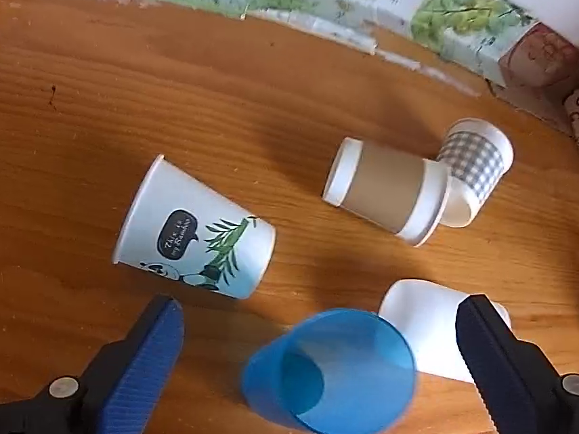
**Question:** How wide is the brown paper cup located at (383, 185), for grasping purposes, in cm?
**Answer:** 5.8 cm

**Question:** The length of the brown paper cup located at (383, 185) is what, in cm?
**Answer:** 8.8 cm

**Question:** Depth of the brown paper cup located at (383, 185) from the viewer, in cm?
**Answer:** 30.0 cm

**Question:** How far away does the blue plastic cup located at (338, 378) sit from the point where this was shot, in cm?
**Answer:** 24.7 cm

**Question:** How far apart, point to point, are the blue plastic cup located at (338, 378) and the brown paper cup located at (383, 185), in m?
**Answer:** 0.139 m

